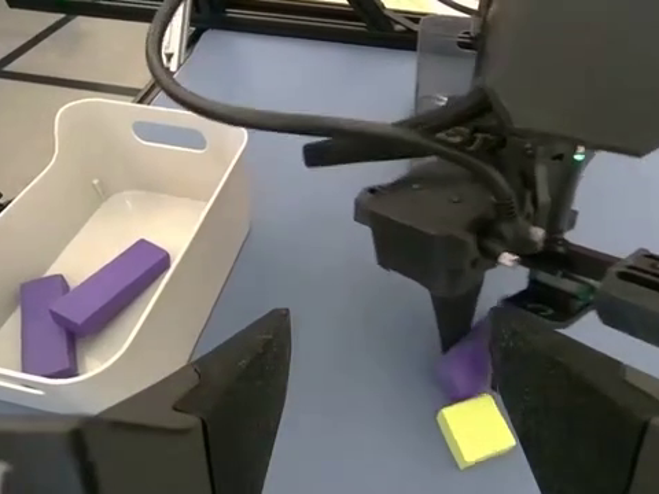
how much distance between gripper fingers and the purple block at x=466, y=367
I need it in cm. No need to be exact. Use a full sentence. The separation between the fingertips and the purple block at x=466, y=367 measures 16 cm.
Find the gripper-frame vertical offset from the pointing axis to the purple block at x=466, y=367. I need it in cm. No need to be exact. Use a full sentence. The up/down move of the end effector in its own frame that lines it up with the purple block at x=466, y=367 is 10 cm down.
